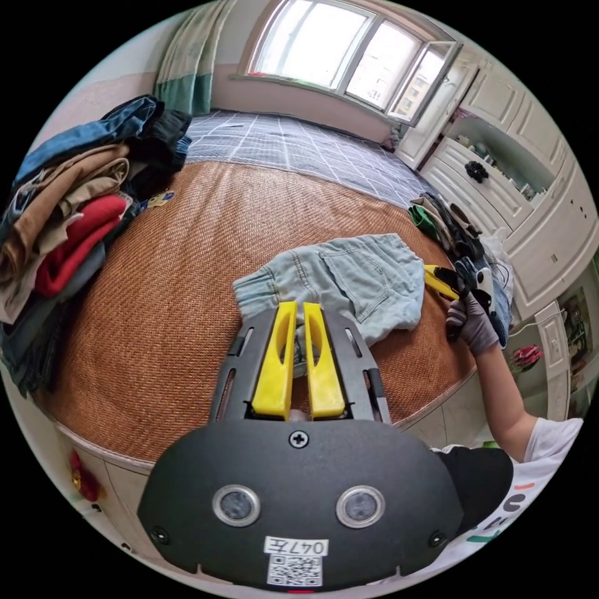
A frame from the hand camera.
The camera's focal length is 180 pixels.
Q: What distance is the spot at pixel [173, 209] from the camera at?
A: 77.4 cm
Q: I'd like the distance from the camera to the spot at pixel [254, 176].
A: 119.4 cm
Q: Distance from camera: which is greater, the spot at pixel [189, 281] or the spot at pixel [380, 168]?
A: the spot at pixel [380, 168]
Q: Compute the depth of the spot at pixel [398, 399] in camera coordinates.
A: 70.5 cm
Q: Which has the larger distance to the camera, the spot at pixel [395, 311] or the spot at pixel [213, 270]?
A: the spot at pixel [395, 311]
